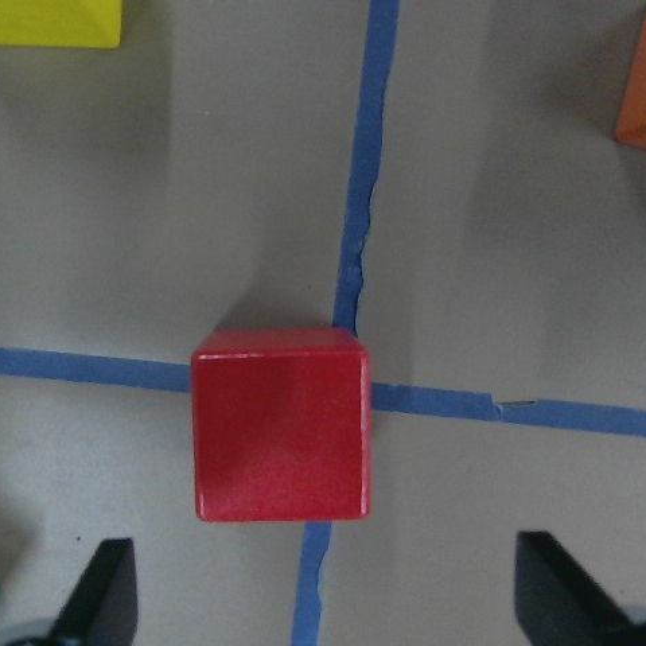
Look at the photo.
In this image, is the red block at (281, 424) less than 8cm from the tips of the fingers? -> yes
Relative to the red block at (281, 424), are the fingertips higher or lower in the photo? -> lower
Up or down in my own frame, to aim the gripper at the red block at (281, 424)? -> up
